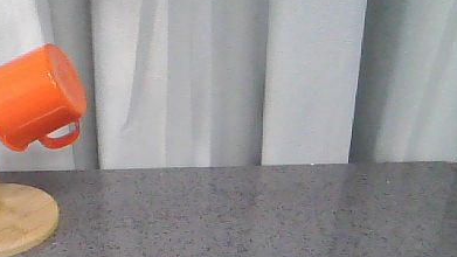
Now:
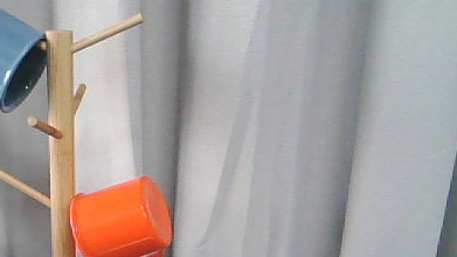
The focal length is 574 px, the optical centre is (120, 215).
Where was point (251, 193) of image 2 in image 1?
[169, 65]
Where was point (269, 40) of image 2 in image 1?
out of view
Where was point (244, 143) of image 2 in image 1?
[156, 10]
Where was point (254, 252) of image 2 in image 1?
[178, 131]
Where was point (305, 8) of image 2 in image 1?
out of view
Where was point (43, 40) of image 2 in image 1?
out of view
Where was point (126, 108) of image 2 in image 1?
out of view
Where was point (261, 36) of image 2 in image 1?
out of view
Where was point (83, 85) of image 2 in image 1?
out of view
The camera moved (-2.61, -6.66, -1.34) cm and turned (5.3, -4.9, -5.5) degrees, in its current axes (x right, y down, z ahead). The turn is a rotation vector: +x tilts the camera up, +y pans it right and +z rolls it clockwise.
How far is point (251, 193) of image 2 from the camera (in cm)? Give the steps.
Match in image 1: (169, 65)
Lens distortion: small
Corrected for the turn = (169, 65) rotated by (-5.3, 4.9, 5.5) degrees = (229, 127)
Disparity in y = 127 - 193 = -66 px
Pixels from centre = 127 - 215 = -88 px
Depth = (focal length * move down - pixels from centre * move ahead) / disparity = (574 * (-6.66) - (-88) * (-1.34)) / (-66) = (-3822.84 - 117.92) / (-66) = -3940.76 / (-66) = 59.7 cm
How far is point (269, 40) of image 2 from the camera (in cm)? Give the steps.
Match in image 1: out of view, so can't triangulate
Estimated depth ~ 54.2 cm
